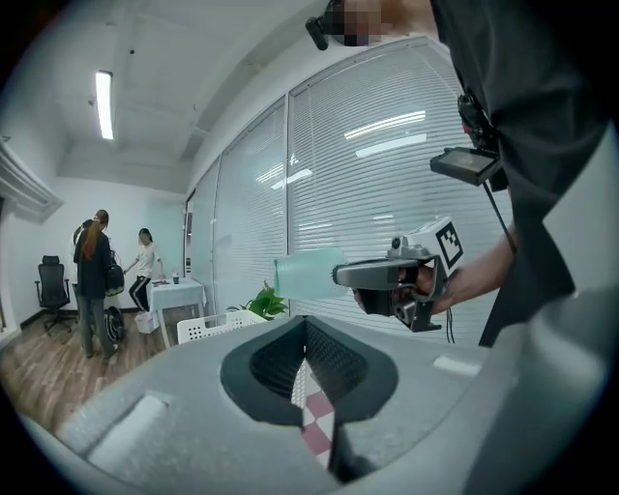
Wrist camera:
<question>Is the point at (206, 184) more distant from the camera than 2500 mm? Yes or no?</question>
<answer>No</answer>
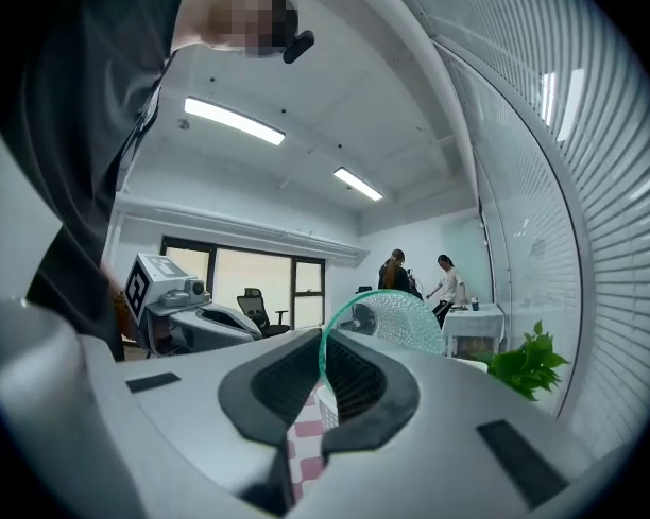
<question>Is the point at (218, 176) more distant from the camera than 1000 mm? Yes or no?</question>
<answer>Yes</answer>
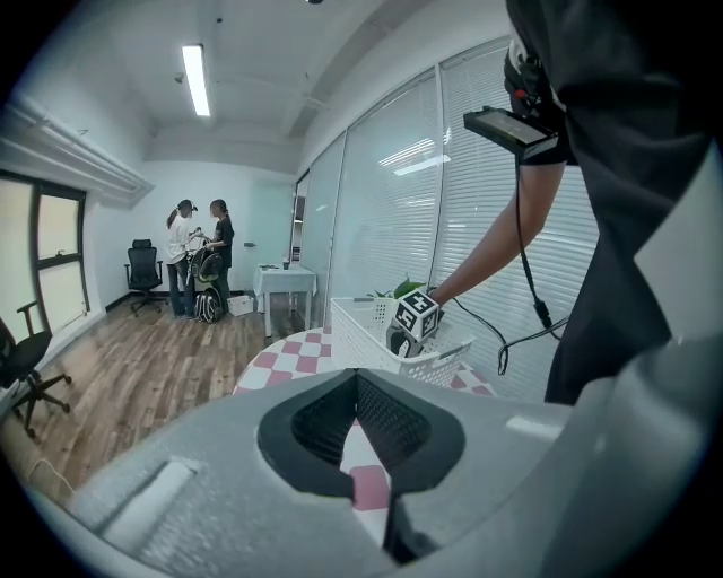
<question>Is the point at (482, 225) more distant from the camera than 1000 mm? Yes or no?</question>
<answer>No</answer>
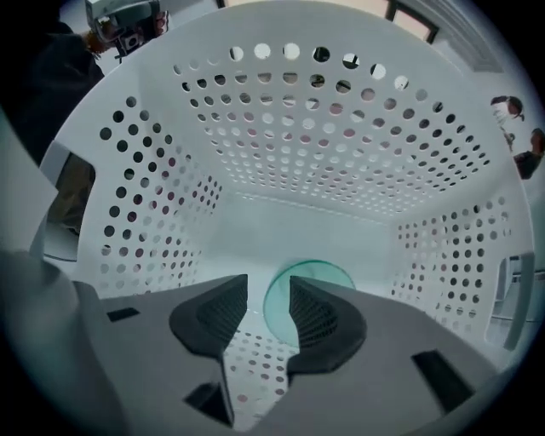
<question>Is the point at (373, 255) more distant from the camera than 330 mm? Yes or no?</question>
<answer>Yes</answer>
